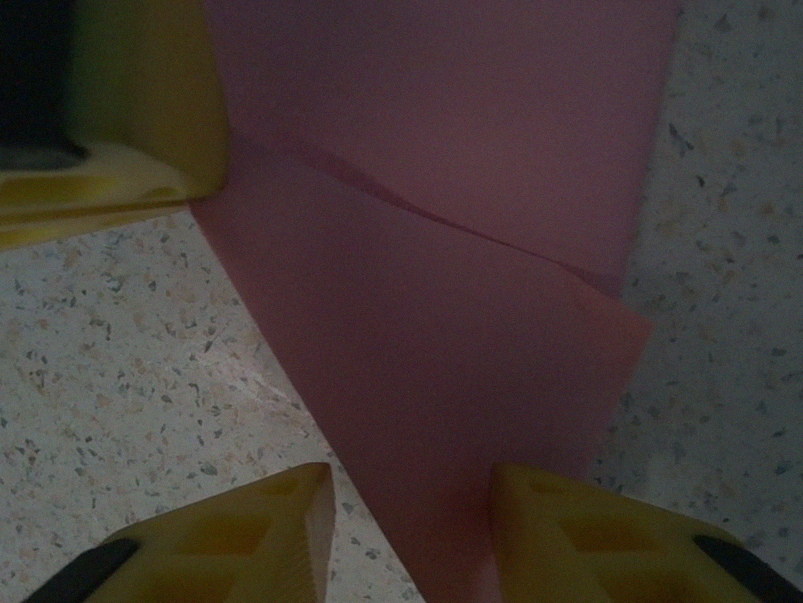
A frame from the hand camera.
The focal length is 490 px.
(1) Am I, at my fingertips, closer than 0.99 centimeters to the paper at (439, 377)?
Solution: no
